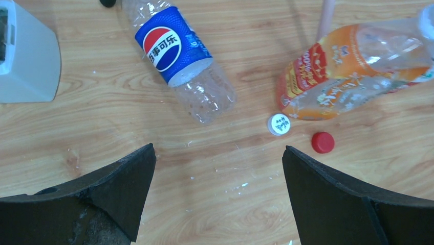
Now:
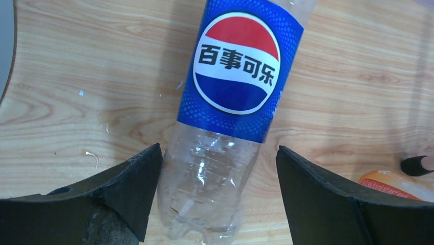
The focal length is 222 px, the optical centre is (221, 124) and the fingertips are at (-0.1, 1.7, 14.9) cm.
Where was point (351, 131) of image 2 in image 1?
[260, 58]
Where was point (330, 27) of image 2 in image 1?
[221, 7]
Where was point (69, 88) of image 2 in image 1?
[88, 70]
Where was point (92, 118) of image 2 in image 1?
[102, 82]
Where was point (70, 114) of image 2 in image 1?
[91, 83]
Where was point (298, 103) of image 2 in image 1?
[217, 50]
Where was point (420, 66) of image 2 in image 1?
[293, 11]
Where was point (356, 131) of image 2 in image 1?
[264, 57]
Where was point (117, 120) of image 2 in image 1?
[115, 80]
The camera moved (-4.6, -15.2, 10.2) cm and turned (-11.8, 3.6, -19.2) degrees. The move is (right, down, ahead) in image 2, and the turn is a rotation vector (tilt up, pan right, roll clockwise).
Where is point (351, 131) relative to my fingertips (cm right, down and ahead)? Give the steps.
Match in image 1: (260, 58)
Lens distortion: small
Corrected for the turn = (260, 58) rotated by (11.8, -3.6, 19.2) degrees = (277, 22)
Disparity in y = 22 − 131 = -109 px
Pixels from centre = 22 − 124 = -102 px
Depth = (focal length × move down − pixels from centre × move ahead) ÷ disparity = (222 × (-15.2) − (-102) × 10.2) ÷ (-109) = (-3374.4 − (-1040.4)) ÷ (-109) = -2334 ÷ (-109) = 21.4 cm
Right of the camera ≈ 12.7 cm
Down from the camera ≈ 0.7 cm
From the fingertips = (right, down, depth) − fingertips = (12.7, 0.7, 21.4) − (-0.1, 1.7, 14.9) = (12.8, -1.0, 6.5) cm
Would closing now pinch that exact spot? no
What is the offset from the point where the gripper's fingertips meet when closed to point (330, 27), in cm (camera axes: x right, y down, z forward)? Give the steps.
Match in image 1: (221, 7)
Lens distortion: small
Corrected for the turn = (221, 7) rotated by (11.8, -3.6, 19.2) degrees = (259, -53)
Disparity in y = -53 − 27 = -80 px
Pixels from centre = -53 − 124 = -177 px
Depth = (focal length × move down − pixels from centre × move ahead) ÷ disparity = (222 × (-15.2) − (-177) × 10.2) ÷ (-80) = (-3374.4 − (-1805.4)) ÷ (-80) = -1569 ÷ (-80) = 19.6 cm
Right of the camera ≈ 9.7 cm
Down from the camera ≈ -8.7 cm
From the fingertips = (right, down, depth) − fingertips = (9.7, -8.7, 19.6) − (-0.1, 1.7, 14.9) = (9.8, -10.4, 4.7) cm
Would closing now pinch that exact spot? no
